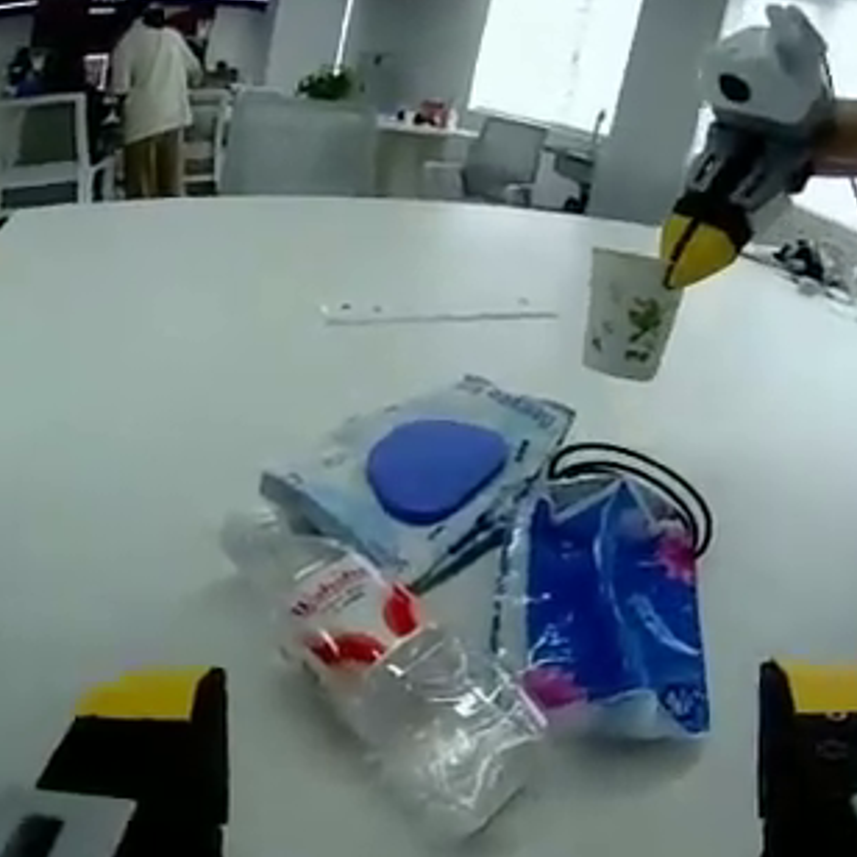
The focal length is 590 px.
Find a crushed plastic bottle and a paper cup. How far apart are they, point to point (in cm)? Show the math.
Crushed plastic bottle: at (449, 724), depth ≈ 19.4 cm
Paper cup: at (633, 310), depth ≈ 36.3 cm
Gap across the image ≈ 20.8 cm
Depth gap = 36.3 − 19.4 = 16.9 cm
Distance = √(gap across the image² + depth gap²) = √(20.8² + 16.9²) = 26.8 cm
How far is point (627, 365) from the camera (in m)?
0.38
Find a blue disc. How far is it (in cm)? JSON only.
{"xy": [429, 468], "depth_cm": 36.5}
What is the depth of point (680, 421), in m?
0.53
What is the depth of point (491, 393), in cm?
44.8
